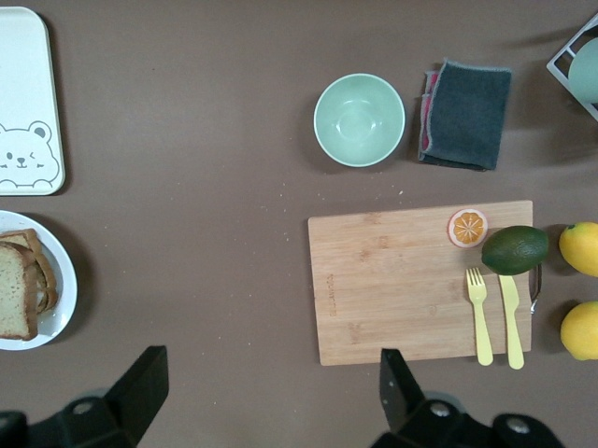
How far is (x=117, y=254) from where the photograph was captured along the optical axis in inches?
22.64

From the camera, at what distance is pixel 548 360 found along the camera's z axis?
57.1 cm

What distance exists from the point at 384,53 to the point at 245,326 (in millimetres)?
464

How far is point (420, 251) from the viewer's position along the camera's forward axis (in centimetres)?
53.9

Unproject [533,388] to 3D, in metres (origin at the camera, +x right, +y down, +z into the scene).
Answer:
(0.375, 0.265, 0.579)

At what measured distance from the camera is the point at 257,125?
21.07 inches

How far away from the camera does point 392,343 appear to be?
563 millimetres

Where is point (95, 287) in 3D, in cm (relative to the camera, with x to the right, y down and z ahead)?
(-33.6, 10.0, 58.6)

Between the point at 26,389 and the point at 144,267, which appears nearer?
the point at 144,267

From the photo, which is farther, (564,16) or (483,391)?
(483,391)

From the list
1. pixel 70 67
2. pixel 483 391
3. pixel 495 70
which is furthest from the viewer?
pixel 483 391

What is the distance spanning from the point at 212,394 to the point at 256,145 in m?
0.42

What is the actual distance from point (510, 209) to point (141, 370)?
0.54 m

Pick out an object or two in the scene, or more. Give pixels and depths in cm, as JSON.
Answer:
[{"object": "plate", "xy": [62, 271], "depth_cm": 56.0}]

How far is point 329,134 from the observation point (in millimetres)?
510

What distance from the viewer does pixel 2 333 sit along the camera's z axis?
0.53 m

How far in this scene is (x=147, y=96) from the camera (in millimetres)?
535

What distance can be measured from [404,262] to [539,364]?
283mm
